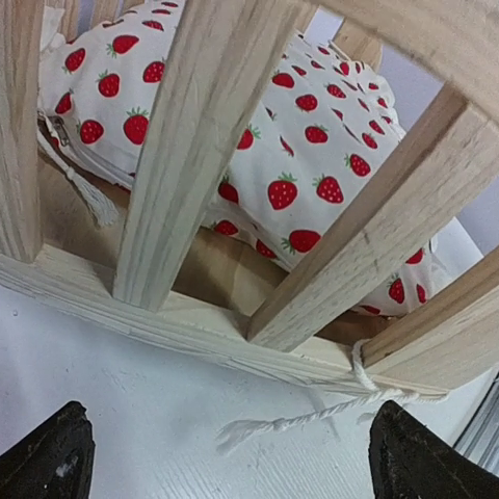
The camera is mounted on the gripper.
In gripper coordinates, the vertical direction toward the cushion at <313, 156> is up.
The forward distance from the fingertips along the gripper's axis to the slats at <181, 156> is 1.7 inches.
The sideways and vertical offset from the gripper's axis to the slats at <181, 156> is 0.6 inches to the left and 2.6 inches up.
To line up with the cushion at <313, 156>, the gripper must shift right.
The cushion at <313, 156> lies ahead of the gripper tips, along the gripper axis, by 5.9 inches.
